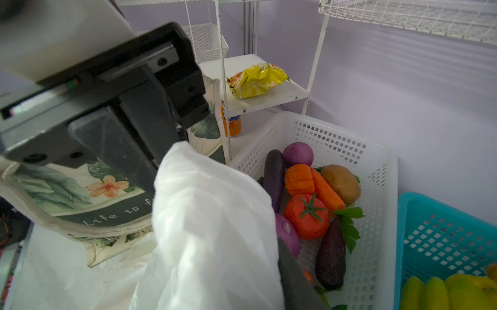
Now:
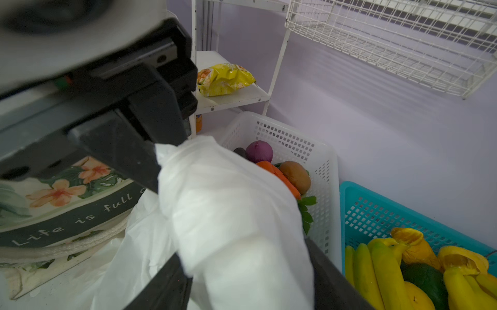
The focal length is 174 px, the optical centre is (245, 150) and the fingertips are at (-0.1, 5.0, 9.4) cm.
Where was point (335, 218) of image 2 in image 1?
[388, 238]
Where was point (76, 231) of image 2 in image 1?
[126, 219]
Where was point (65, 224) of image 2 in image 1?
[117, 213]
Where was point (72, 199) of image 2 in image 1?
[120, 192]
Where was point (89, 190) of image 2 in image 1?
[131, 185]
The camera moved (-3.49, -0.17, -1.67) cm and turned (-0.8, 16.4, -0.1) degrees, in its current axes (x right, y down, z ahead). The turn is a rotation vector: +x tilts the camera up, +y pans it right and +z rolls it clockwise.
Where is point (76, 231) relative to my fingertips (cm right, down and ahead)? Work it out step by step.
In image 1: (126, 219)
Lens distortion: small
Without the rotation = (126, 219) rotated by (0.8, -16.4, 0.1) degrees = (33, 236)
Disparity in x = 33 − 76 = -43 px
Pixels from centre = 33 − 245 = -212 px
Depth = (focal length × move right − pixels from centre × move ahead) ÷ disparity = (174 × (-3.49) − (-212) × (-1.67)) ÷ (-43) = (-607.26 − 354.04) ÷ (-43) = -961.3 ÷ (-43) = 22.4 cm
Right of the camera ≈ -21.8 cm
Down from the camera ≈ 9.8 cm
Offset = (right, down, depth) − fingertips = (-21.8, 9.8, 22.4) − (-0.1, 5.0, 9.4) = (-21.7, 4.8, 13.0) cm
Between the fingers? no
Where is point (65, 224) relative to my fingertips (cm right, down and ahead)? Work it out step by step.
In image 1: (117, 213)
Lens distortion: small
Without the rotation = (117, 213) rotated by (0.8, -16.4, 0.1) degrees = (17, 230)
Disparity in x = 17 − 65 = -48 px
Pixels from centre = 17 − 245 = -228 px
Depth = (focal length × move right − pixels from centre × move ahead) ÷ disparity = (174 × (-3.49) − (-228) × (-1.67)) ÷ (-48) = (-607.26 − 380.76) ÷ (-48) = -988.02 ÷ (-48) = 20.6 cm
Right of the camera ≈ -21.3 cm
Down from the camera ≈ 8.3 cm
Offset = (right, down, depth) − fingertips = (-21.3, 8.3, 20.6) − (-0.1, 5.0, 9.4) = (-21.2, 3.3, 11.2) cm
Between the fingers? no
